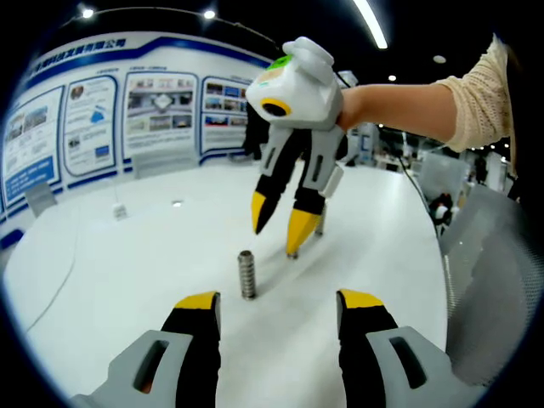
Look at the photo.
> Could you estimate how far the spot at pixel [195, 195] is from the camera?
(A) 4.2 inches
(B) 42.7 inches
(C) 9.1 inches
(D) 19.8 inches
(D)
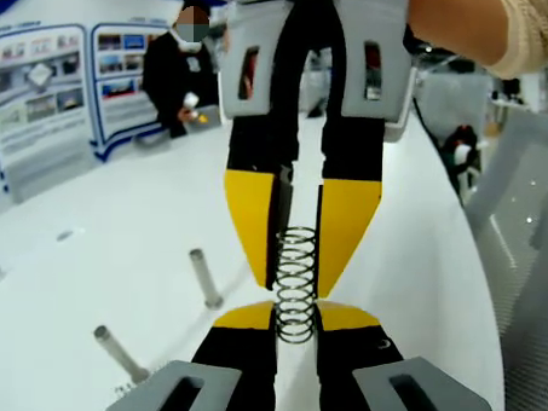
> Could you estimate how far the spot at pixel [242, 282] is from the camera?
(A) 9.4 inches
(B) 4.5 inches
(C) 19.8 inches
(A)
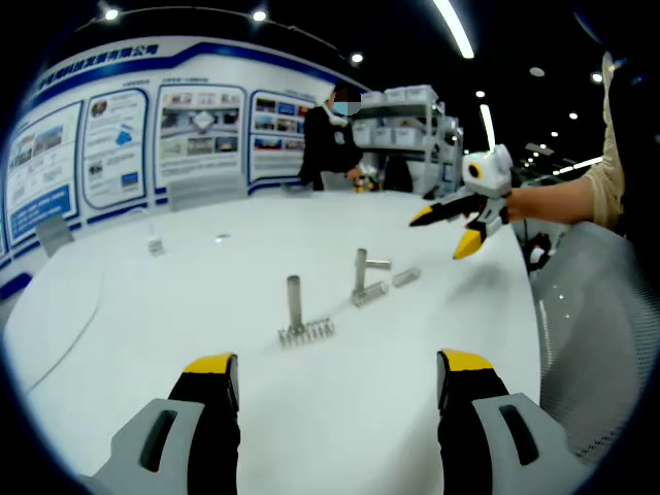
> Could you estimate how far the spot at pixel [286, 142] is from the camera?
(A) 264.4 inches
(B) 49.7 inches
(C) 151.4 inches
(D) 86.7 inches
(D)
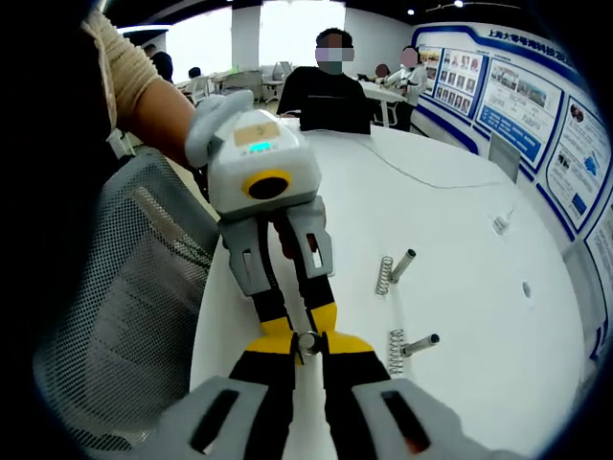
> Could you estimate how far the spot at pixel [169, 284] is from the camera?
(A) 39.3 inches
(B) 13.5 inches
(C) 23.1 inches
(D) 7.9 inches
(D)
